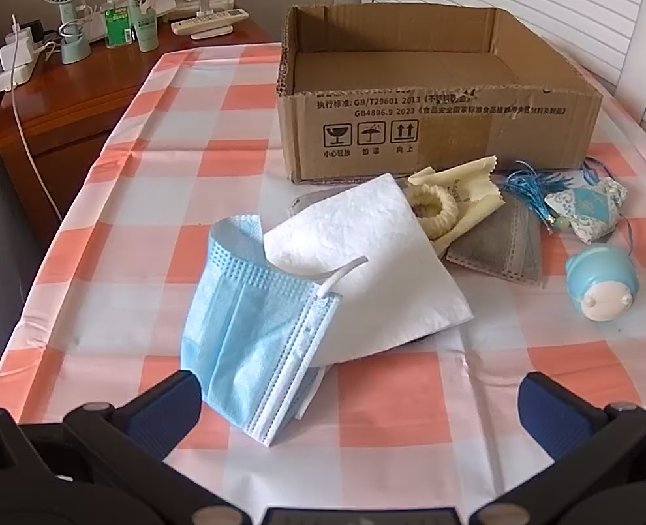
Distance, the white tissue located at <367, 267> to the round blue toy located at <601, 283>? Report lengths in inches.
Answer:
Just about 5.5 inches.
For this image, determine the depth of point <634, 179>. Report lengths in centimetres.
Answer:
The depth is 37.1 centimetres.
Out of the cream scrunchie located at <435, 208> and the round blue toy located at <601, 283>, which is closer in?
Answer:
That's the round blue toy.
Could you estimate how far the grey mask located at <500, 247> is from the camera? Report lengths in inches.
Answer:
It's roughly 11.9 inches from the lens.
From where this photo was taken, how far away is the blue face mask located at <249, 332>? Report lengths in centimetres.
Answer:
It's 21.5 centimetres away.
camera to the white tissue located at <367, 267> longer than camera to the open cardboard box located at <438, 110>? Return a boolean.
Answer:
False
